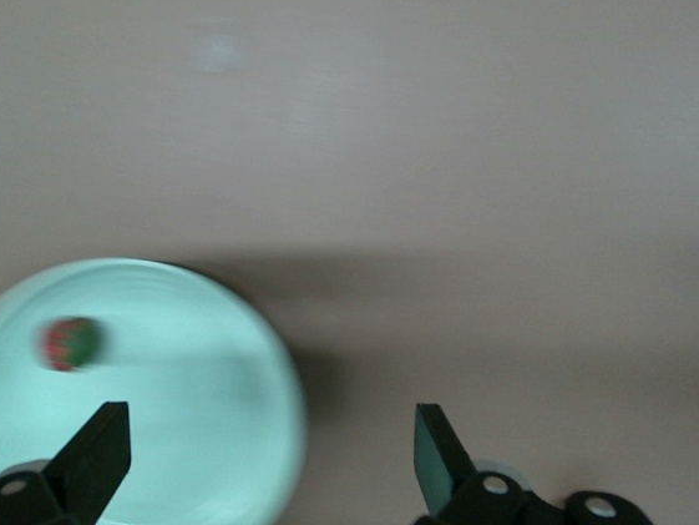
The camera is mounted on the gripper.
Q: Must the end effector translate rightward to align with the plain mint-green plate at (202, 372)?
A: No
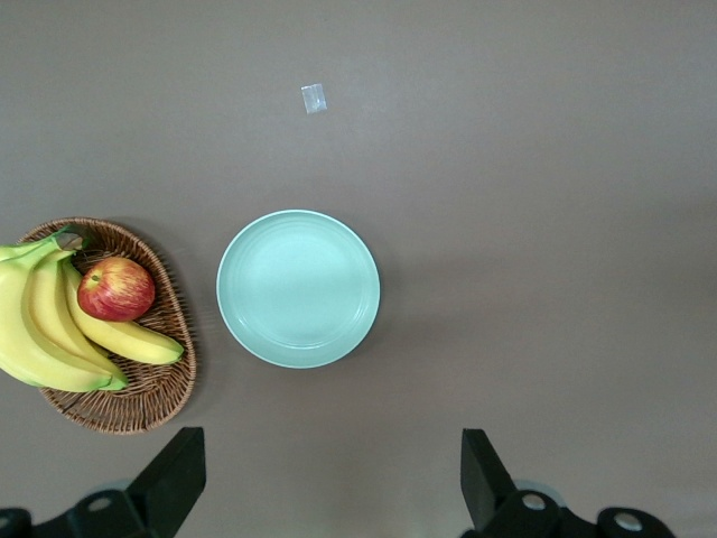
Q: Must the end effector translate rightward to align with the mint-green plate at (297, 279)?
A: No
